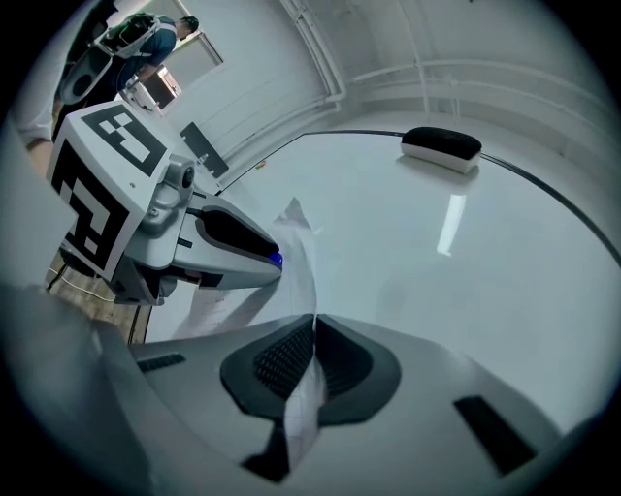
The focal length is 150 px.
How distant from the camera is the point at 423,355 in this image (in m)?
0.08

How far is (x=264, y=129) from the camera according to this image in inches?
57.79

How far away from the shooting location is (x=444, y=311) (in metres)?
0.08

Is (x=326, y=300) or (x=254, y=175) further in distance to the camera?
(x=254, y=175)

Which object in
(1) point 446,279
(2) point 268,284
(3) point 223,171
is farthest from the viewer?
(3) point 223,171

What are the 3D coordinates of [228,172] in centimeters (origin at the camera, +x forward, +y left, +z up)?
(160.7, 110.3, 94.1)

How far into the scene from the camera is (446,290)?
0.274 ft

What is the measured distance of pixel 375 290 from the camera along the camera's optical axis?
111 millimetres

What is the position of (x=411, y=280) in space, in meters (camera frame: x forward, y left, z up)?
(0.101, -0.076, -0.027)

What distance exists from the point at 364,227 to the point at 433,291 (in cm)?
9.0

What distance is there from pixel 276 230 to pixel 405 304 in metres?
0.19

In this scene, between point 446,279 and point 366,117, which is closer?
point 446,279

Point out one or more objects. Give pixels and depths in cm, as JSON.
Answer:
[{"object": "magnet", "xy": [276, 259], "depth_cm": 16.1}]

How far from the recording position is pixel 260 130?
1.46 metres

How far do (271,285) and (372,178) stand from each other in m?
0.20

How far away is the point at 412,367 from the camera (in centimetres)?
7.4

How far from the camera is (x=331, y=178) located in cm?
24.2

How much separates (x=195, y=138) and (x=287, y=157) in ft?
5.74
